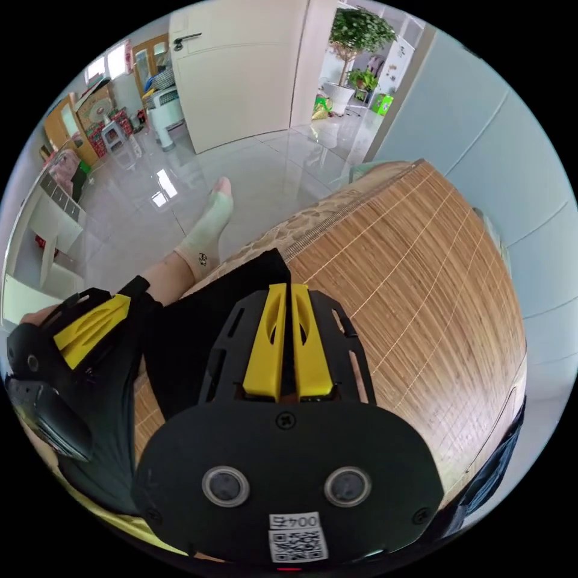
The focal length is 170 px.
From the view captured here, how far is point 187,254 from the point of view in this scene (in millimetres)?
317

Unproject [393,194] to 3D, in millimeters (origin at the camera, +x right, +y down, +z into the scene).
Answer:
(207, -201, 268)

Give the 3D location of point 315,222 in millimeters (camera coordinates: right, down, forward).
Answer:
(38, -113, 248)

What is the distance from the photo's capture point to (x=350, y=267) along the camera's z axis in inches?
8.86

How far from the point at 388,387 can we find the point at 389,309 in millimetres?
111

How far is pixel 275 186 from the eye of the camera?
1.07 meters

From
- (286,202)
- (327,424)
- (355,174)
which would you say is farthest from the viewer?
(286,202)

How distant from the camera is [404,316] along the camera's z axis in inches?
8.46

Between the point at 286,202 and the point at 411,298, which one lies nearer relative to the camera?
the point at 411,298

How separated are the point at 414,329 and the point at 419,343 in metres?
0.03

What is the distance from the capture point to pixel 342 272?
0.730ft

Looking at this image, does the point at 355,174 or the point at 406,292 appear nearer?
the point at 406,292

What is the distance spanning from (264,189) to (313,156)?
0.63 meters

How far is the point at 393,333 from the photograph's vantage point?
0.684 ft

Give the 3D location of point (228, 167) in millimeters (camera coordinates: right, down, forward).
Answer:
(-526, -1058, 1116)

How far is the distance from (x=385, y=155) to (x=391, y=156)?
0.141ft

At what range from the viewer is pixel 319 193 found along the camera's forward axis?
3.510 ft

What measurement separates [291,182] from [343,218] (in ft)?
3.64

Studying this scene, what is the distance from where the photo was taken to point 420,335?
0.21 metres

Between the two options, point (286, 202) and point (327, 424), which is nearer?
point (327, 424)

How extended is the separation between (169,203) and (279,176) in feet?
2.94

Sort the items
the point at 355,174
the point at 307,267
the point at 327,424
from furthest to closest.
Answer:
the point at 355,174
the point at 307,267
the point at 327,424

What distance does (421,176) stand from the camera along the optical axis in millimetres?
298
